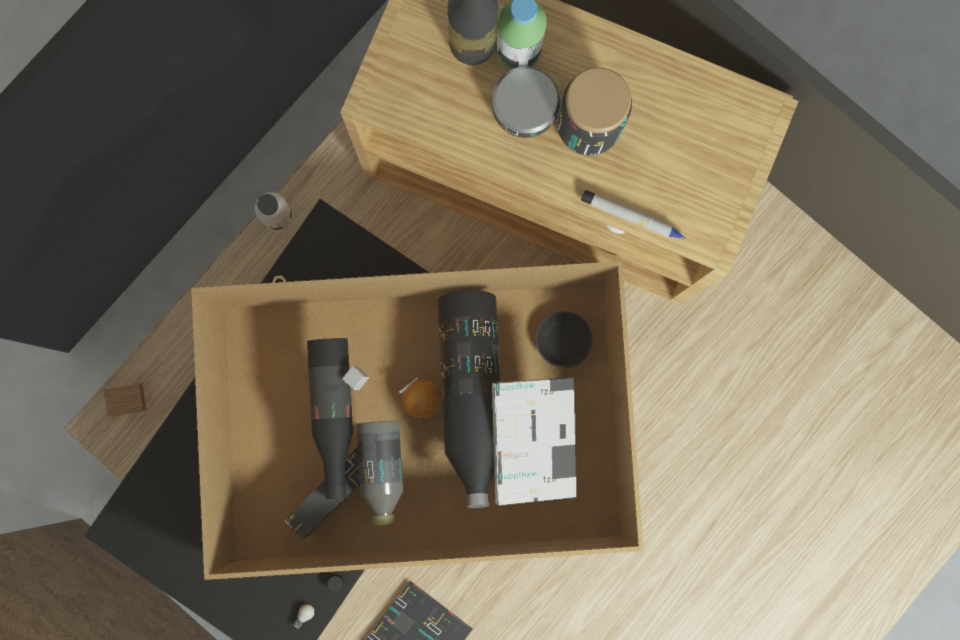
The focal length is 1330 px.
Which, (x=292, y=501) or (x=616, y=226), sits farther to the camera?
(x=292, y=501)

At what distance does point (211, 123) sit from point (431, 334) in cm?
69.1

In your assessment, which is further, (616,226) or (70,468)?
(70,468)

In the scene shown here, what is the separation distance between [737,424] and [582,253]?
14.03 inches

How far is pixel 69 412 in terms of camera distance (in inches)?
107.66

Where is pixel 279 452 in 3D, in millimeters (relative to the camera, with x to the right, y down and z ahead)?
(-308, 203, 2045)

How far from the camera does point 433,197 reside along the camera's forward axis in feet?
6.789

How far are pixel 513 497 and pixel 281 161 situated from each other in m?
1.159

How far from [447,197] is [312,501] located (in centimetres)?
51.0

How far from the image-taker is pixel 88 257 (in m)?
2.424

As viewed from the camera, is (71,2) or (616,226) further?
(71,2)

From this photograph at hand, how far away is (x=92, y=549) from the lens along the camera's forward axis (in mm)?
2580

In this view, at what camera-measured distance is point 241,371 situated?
205.5 cm

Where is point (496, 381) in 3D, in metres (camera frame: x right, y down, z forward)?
(0.024, 0.089, 1.933)

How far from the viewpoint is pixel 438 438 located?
2.049 meters

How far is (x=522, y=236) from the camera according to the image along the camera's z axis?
6.775ft

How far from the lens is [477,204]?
2.069 meters

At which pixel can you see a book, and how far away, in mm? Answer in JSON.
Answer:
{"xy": [534, 440], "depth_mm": 1901}

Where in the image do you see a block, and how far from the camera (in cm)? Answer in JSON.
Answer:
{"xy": [124, 400], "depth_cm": 203.1}
